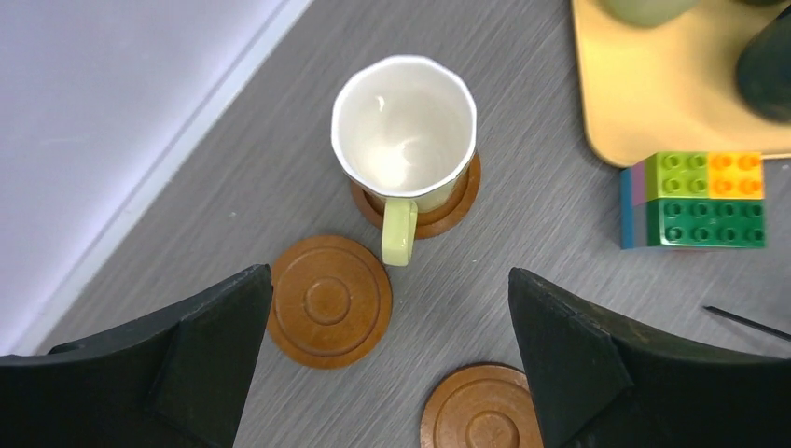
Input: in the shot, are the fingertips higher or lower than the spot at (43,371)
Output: Higher.
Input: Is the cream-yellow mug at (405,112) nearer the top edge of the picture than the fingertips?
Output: Yes.
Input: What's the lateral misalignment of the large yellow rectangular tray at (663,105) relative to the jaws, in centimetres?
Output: Right by 22.2 cm.
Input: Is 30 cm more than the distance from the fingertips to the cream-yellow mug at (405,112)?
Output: Yes.
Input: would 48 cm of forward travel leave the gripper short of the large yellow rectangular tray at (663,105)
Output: No.
